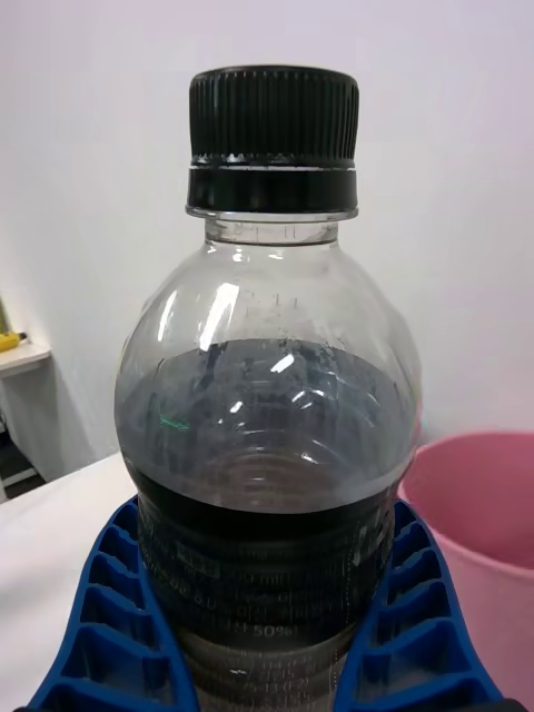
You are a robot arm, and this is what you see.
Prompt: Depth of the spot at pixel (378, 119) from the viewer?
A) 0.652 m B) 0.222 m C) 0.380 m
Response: C) 0.380 m

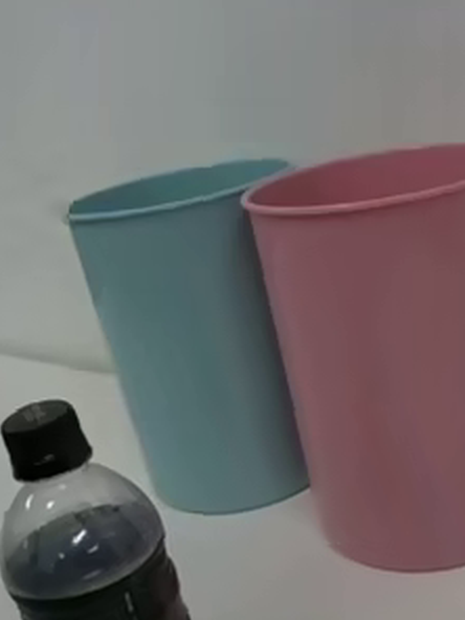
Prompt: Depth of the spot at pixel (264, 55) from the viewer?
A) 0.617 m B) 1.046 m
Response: A) 0.617 m

